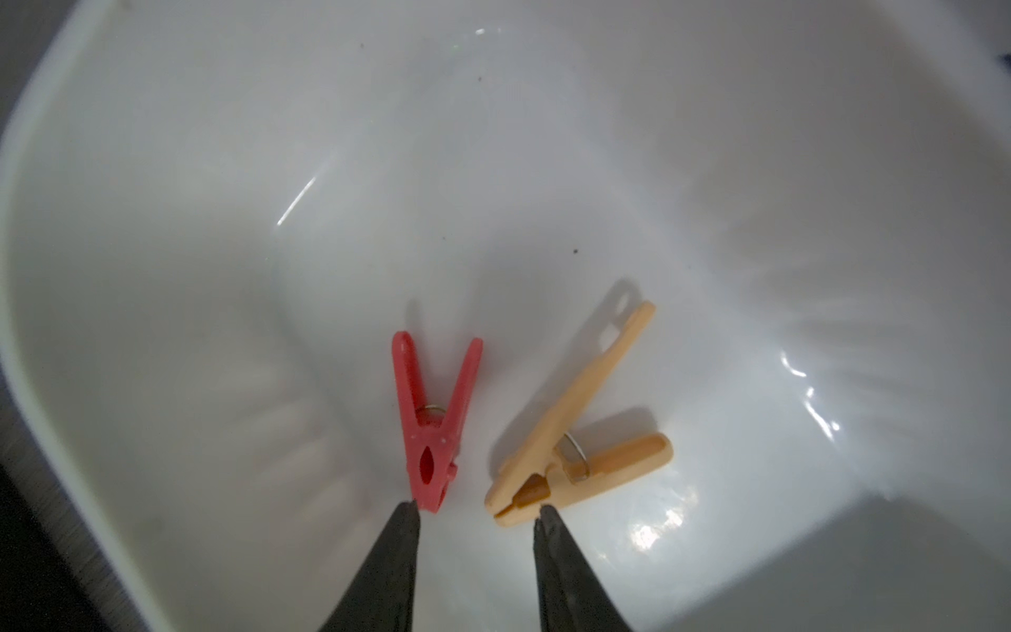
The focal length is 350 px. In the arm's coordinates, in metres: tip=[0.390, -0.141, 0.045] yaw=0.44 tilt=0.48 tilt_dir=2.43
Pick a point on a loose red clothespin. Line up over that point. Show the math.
Loose red clothespin: at (433, 426)
Spot straight below the gripper: (501, 485)
Gap right in the picture ≈ -0.024 m
Gap up in the picture ≈ 0.016 m
Picture right, in the arm's axes = (cos(yaw), sin(yaw)) = (cos(0.44), sin(0.44)) = (0.905, 0.426)
Picture up, in the arm's axes = (-sin(yaw), cos(yaw)) = (-0.426, 0.905)
Move = gap right × picture right + gap up × picture up = -0.024 × (0.905, 0.426) + 0.016 × (-0.426, 0.905) = (-0.029, 0.004) m
Target = tip + move = (0.390, -0.141) + (-0.029, 0.004) = (0.361, -0.137) m
Length of the move = √((-0.029)² + 0.004²) = 0.029 m
Lined up to begin with (within 0.02 m)? 0.029 ≥ 0.02, so no
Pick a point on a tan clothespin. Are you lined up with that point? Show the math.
Tan clothespin: at (552, 430)
Spot straight below the gripper: (501, 485)
Gap right in the picture ≈ 0.016 m
Gap up in the picture ≈ 0.017 m
Picture right, in the arm's axes = (cos(yaw), sin(yaw)) = (cos(0.44), sin(0.44)) = (0.905, 0.426)
Picture up, in the arm's axes = (-sin(yaw), cos(yaw)) = (-0.426, 0.905)
Move = gap right × picture right + gap up × picture up = 0.016 × (0.905, 0.426) + 0.017 × (-0.426, 0.905) = (0.007, 0.022) m
Target = tip + move = (0.390, -0.141) + (0.007, 0.022) = (0.397, -0.119) m
Length of the move = √(0.007² + 0.022²) = 0.023 m
Lined up (within 0.02 m)? 0.023 ≥ 0.02, so no
